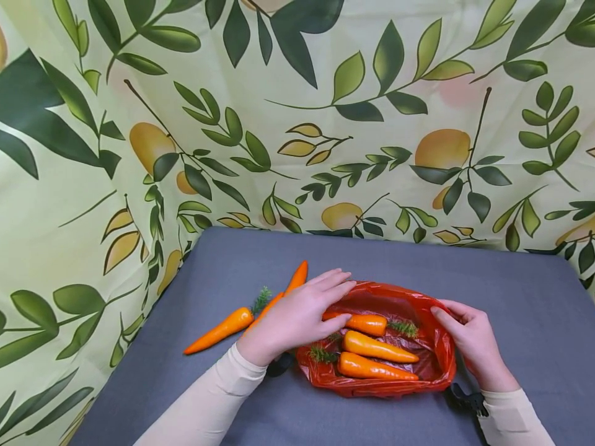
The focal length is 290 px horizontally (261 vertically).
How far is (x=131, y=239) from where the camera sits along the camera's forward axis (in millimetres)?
449

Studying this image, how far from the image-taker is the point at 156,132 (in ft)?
2.039

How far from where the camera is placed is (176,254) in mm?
683

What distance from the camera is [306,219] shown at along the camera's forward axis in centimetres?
78.4

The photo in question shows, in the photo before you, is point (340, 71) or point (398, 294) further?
point (398, 294)

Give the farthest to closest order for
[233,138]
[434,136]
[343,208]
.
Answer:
[343,208]
[233,138]
[434,136]

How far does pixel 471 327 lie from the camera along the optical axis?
1.490 ft

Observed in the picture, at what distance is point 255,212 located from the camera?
800mm

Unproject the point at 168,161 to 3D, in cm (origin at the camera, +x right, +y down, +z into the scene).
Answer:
(-28.5, -15.1, 67.0)

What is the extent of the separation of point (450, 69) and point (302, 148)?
0.965ft

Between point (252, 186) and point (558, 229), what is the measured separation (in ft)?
2.404

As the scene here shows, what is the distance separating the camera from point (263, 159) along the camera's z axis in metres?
0.628

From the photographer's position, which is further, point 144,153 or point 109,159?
point 144,153

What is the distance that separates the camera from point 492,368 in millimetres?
415

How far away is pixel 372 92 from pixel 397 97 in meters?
0.044

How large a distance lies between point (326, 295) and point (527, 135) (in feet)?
1.625

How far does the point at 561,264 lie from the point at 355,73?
73.3 centimetres

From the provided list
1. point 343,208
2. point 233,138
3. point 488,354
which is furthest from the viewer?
point 343,208

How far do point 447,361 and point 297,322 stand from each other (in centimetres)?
26.2

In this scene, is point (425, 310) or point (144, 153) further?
point (144, 153)

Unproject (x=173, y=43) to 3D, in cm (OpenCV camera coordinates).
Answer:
(-18.8, -30.6, 46.1)

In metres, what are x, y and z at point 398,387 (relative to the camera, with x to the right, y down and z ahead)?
(0.164, 0.298, 0.453)

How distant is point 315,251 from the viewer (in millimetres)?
781
